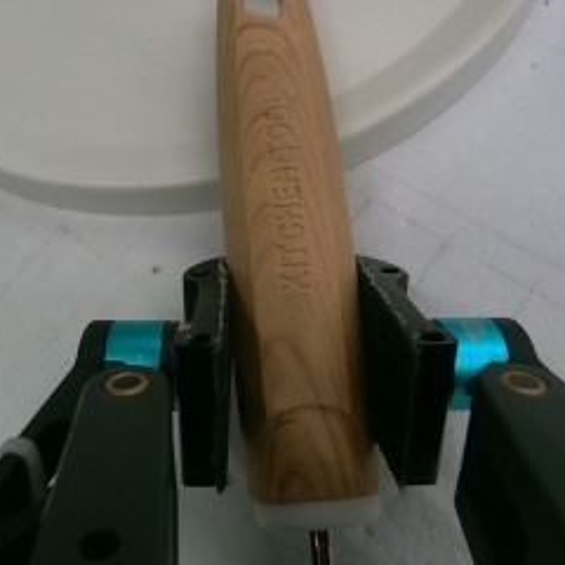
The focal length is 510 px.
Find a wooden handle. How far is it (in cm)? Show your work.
Position in the image: (290, 257)
Endpoints: (226, 255), (353, 243)
Apparent size = √((353 − 226)² + (255 − 243)²) = 128 px
Actual size ≈ 2.2 cm
Depth = focal length × actual size / apparent size = 510 × 2.2 / 128 = 8.8 cm
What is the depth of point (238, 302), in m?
0.085
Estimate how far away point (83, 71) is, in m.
0.123
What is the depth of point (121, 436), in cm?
5.7
